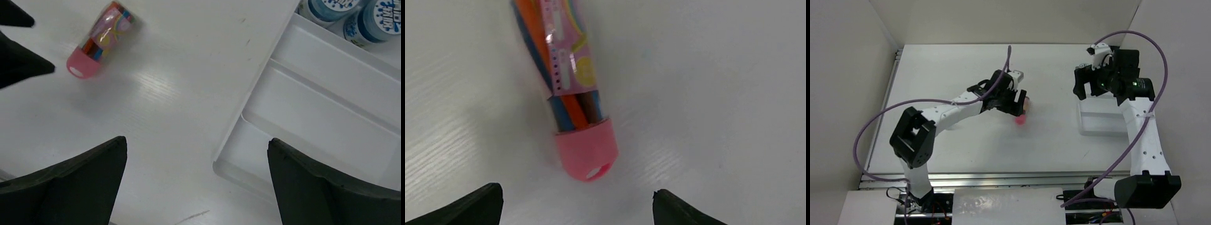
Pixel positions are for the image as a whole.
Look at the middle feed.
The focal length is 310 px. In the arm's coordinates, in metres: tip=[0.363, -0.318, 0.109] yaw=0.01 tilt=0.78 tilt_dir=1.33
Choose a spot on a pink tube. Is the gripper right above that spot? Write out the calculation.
Pink tube: at (564, 77)
Spot straight below the gripper: (552, 164)
Gap right in the image: about 0.004 m
Gap up in the image: about 0.061 m
Image right, in the arm's axes = (cos(yaw), sin(yaw)) = (cos(0.01), sin(0.01)) = (1.000, 0.010)
Image up, in the arm's axes = (-sin(yaw), cos(yaw)) = (-0.010, 1.000)
Move = gap right * image right + gap up * image up = 0.004 * (1.000, 0.010) + 0.061 * (-0.010, 1.000) = (0.003, 0.061) m
New position = tip + move = (0.363, -0.318) + (0.003, 0.061) = (0.366, -0.257) m
Length of the move = sqrt(0.003^2 + 0.061^2) = 0.061 m
Lined up (within 0.02 m)? 0.061 >= 0.02, so no
